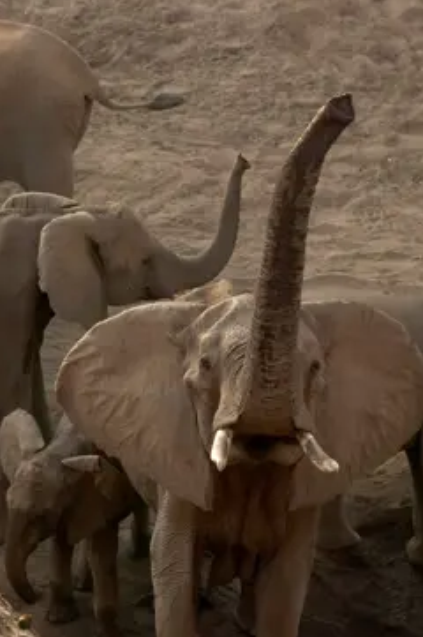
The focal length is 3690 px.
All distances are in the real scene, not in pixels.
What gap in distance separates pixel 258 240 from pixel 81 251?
551cm

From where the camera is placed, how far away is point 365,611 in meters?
11.6

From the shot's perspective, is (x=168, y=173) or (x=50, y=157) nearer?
(x=50, y=157)

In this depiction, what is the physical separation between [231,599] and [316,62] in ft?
32.4

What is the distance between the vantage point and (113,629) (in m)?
10.8

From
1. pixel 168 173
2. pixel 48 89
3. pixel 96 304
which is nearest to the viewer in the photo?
pixel 96 304

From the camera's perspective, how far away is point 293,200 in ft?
23.2

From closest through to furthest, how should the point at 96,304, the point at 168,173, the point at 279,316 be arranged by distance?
1. the point at 279,316
2. the point at 96,304
3. the point at 168,173

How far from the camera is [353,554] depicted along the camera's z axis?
12175 mm

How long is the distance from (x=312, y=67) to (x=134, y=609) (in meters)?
10.3

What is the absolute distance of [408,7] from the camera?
71.7 ft

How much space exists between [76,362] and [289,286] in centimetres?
222

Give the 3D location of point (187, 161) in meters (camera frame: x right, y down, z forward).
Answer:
(-0.13, -0.83, 19.60)

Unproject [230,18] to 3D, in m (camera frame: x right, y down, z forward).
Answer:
(0.11, -1.80, 22.07)

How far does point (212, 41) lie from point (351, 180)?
10.0 feet

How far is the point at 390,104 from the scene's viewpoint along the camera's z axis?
20609 mm

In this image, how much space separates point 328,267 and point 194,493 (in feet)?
24.2

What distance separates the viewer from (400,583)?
11.9 m

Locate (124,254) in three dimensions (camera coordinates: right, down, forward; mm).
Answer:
(-291, -212, 12300)

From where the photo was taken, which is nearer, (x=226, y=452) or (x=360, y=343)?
(x=226, y=452)

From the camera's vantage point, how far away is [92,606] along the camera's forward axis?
36.7 feet

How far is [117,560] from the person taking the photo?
38.0 feet

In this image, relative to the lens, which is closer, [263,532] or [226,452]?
[226,452]
